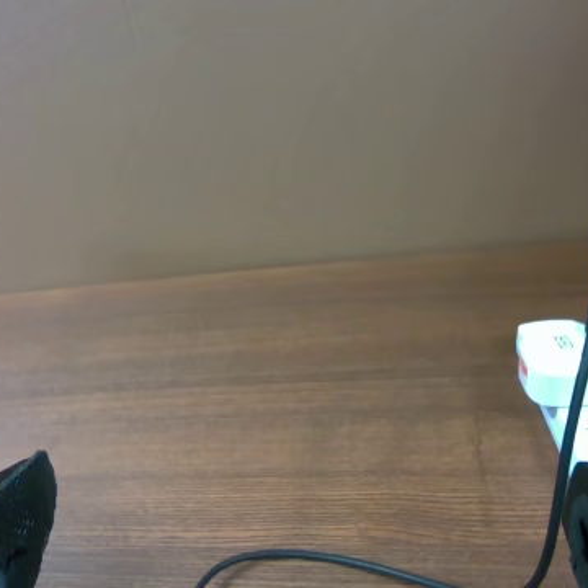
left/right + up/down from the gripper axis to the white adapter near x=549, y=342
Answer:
15 centimeters to the right / 10 centimeters down
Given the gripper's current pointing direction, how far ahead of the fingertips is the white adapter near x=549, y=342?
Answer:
roughly 22 centimeters
